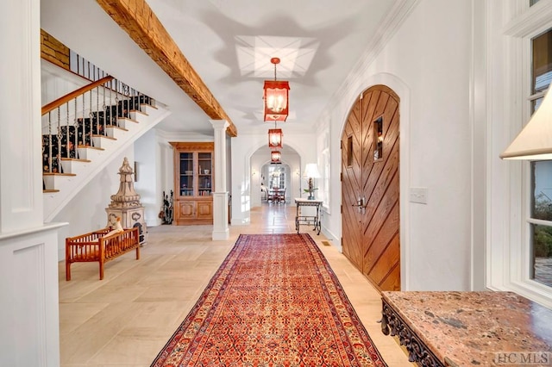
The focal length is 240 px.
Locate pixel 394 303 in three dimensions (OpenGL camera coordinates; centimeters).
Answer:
(47, -48, -95)

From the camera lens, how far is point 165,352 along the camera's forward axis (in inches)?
69.9

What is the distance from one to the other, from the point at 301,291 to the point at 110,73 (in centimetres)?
390

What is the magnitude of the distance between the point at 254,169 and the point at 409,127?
10948mm

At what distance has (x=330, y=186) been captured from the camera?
16.5 ft

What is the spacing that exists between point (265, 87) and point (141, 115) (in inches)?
111

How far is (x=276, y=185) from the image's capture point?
17.1 m

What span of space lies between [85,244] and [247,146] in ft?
15.9

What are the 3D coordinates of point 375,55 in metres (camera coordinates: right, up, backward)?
(1.14, 1.47, -2.74)

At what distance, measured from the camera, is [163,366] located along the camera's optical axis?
5.41ft

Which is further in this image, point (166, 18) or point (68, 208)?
point (68, 208)

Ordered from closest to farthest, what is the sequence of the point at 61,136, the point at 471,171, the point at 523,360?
the point at 523,360
the point at 471,171
the point at 61,136

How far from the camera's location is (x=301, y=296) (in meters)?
2.60

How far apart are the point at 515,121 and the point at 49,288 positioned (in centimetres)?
258

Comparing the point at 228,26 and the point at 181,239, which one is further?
the point at 181,239

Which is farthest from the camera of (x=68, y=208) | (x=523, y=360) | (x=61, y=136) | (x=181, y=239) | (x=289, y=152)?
(x=289, y=152)

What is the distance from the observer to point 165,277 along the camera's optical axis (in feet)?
10.4

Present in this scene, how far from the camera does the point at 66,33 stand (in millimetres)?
2492

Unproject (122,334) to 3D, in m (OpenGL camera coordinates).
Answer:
(-1.29, -1.26, -2.00)

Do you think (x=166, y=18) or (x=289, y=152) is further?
(x=289, y=152)

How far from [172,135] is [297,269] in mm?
5984

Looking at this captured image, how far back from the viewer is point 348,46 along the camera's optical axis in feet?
9.27

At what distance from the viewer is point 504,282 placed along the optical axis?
1.25m
